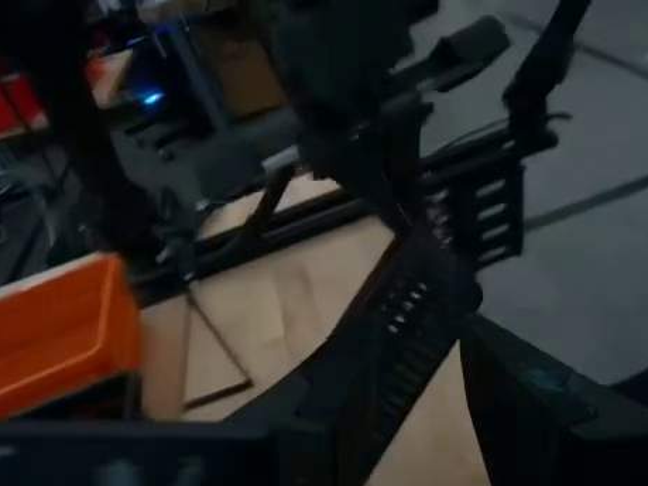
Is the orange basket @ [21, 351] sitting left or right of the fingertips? left
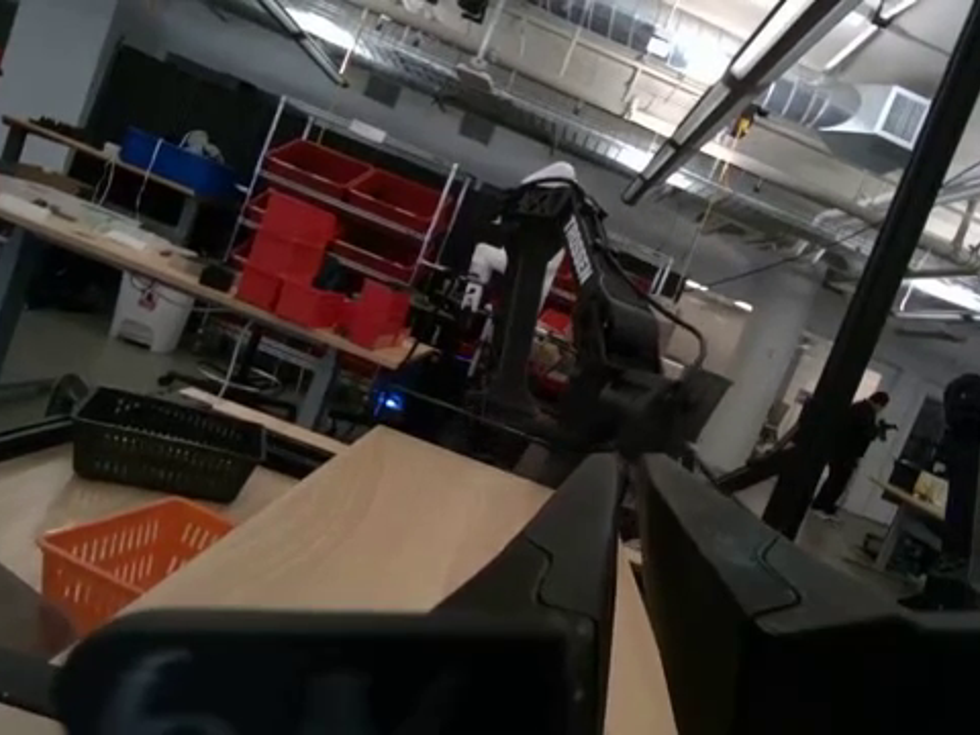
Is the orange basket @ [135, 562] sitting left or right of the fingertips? left
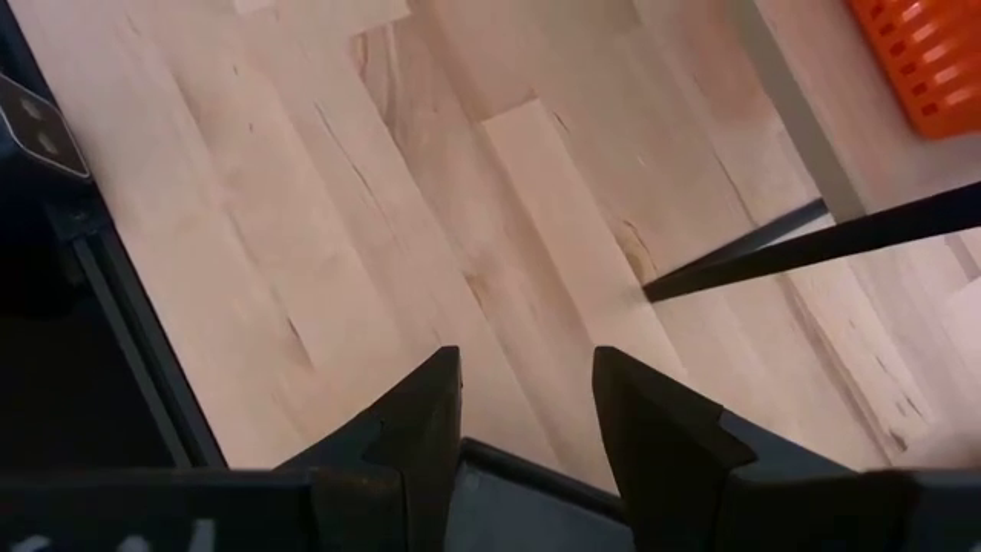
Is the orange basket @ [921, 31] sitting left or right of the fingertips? right
